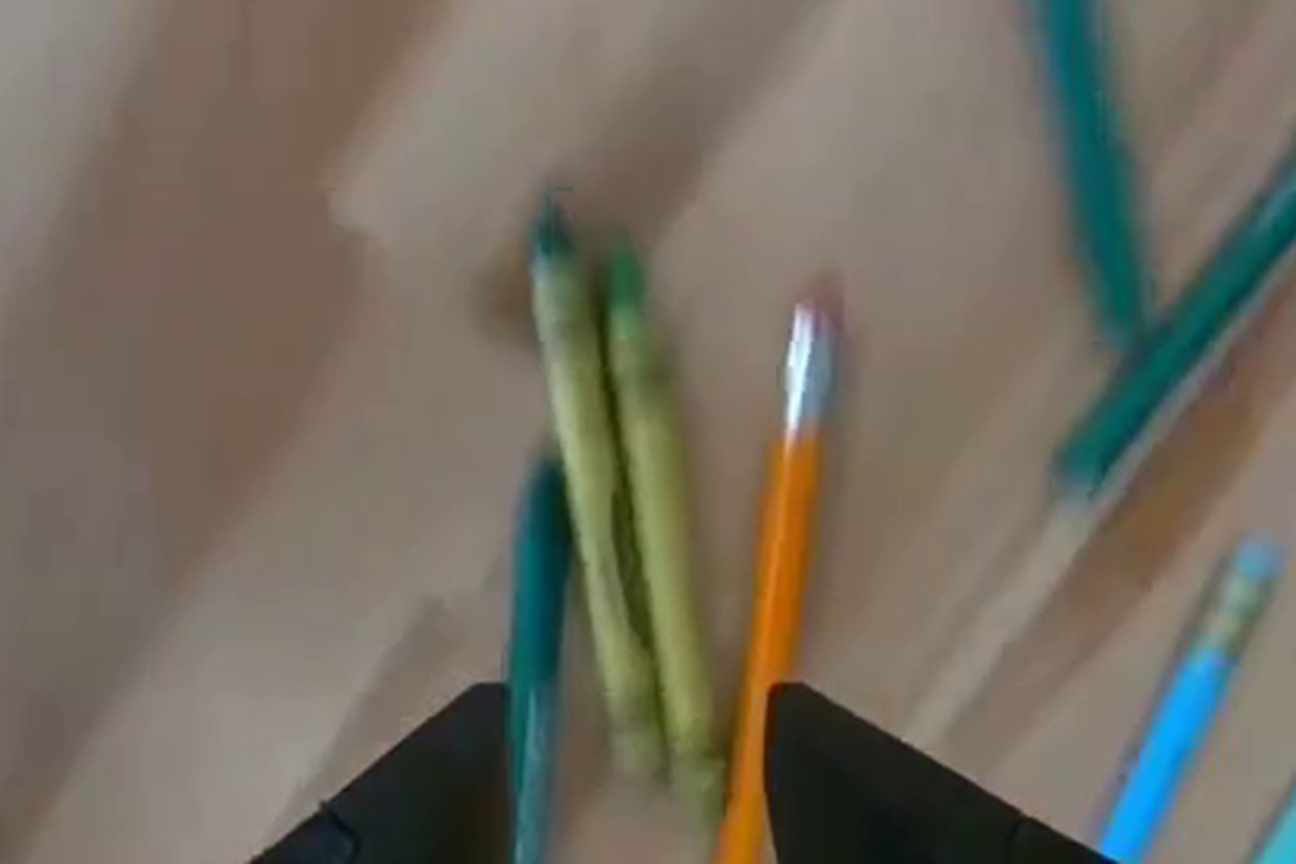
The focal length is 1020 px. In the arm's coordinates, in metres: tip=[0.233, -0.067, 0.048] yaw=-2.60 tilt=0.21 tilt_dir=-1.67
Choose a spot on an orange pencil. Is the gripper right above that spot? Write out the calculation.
Orange pencil: pixel (768, 649)
Spot straight below the gripper: (576, 618)
Gap right in the picture ≈ 0.031 m
Gap up in the picture ≈ -0.006 m
Picture right, in the arm's axes = (cos(yaw), sin(yaw)) = (cos(-2.60), sin(-2.60)) = (-0.857, -0.516)
Picture up, in the arm's axes = (-sin(yaw), cos(yaw)) = (0.516, -0.857)
Move = gap right × picture right + gap up × picture up = 0.031 × (-0.857, -0.516) + (-0.006) × (0.516, -0.857) = (-0.030, -0.011) m
Goal = tip + move = (0.233, -0.067) + (-0.030, -0.011) = (0.203, -0.078) m
Length of the move = √((-0.030)² + (-0.011)²) = 0.032 m
Lined up (within 0.02 m)? 0.032 ≥ 0.02, so no
